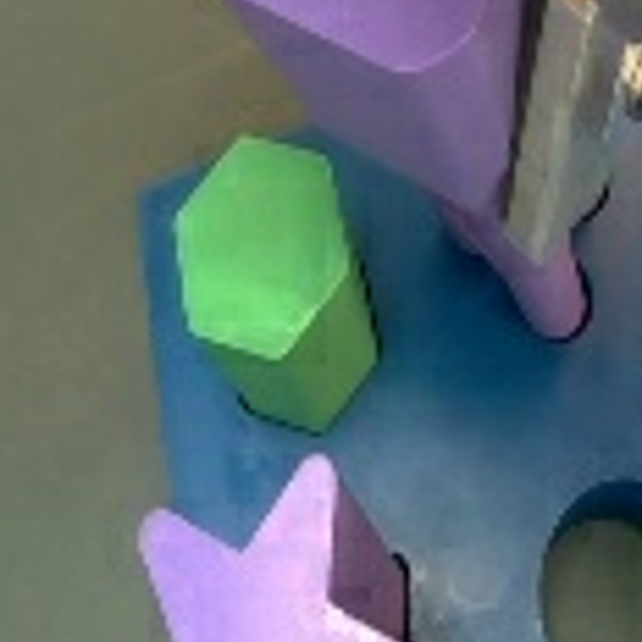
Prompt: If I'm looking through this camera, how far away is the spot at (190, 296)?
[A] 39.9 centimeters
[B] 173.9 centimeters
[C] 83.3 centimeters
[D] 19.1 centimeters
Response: [D] 19.1 centimeters

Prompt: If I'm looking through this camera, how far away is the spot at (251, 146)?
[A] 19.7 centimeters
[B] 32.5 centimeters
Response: [A] 19.7 centimeters

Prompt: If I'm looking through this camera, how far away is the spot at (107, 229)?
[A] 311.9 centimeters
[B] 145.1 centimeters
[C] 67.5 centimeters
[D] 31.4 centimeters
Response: [D] 31.4 centimeters

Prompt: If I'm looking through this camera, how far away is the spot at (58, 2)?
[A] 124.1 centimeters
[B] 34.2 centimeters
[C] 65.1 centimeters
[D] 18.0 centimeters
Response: [B] 34.2 centimeters

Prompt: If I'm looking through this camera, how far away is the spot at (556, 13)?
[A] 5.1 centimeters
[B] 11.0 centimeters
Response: [B] 11.0 centimeters

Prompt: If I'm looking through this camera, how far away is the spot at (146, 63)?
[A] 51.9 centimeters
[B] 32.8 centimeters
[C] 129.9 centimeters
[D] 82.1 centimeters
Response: [B] 32.8 centimeters

